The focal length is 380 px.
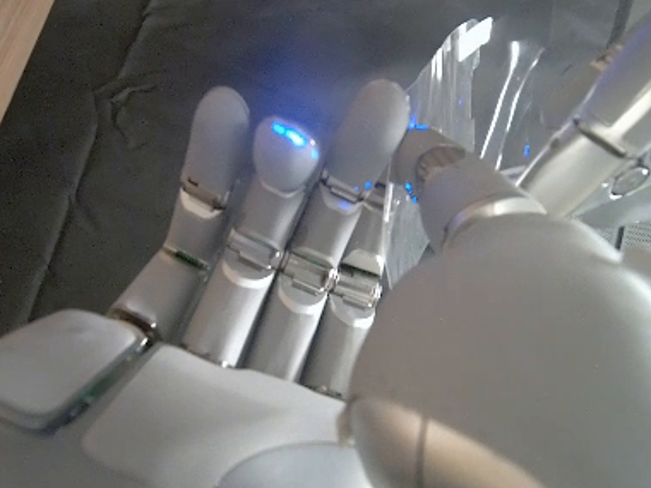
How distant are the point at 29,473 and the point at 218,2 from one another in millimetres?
597

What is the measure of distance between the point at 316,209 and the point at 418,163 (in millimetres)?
29

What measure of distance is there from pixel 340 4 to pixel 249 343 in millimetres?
596

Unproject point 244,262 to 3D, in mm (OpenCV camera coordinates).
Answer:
(-23, 5, 105)

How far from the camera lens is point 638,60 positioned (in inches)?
3.42

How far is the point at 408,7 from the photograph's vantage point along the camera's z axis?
0.63 meters

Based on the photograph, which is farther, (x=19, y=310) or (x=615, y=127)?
(x=19, y=310)

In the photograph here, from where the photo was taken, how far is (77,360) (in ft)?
0.20

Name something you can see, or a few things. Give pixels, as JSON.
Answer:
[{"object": "screen protector", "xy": [477, 67]}]

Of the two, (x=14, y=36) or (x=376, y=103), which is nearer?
(x=376, y=103)

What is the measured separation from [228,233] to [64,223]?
1.370 feet

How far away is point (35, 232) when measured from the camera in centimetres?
41.0

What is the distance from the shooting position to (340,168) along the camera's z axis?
10.3cm

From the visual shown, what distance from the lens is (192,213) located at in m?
0.10

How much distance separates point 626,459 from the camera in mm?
42

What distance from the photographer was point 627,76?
8.9 cm

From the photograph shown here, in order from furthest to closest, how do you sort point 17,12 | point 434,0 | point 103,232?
point 434,0, point 103,232, point 17,12

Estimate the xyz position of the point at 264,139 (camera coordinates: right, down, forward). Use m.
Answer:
(-0.015, -0.022, 0.091)
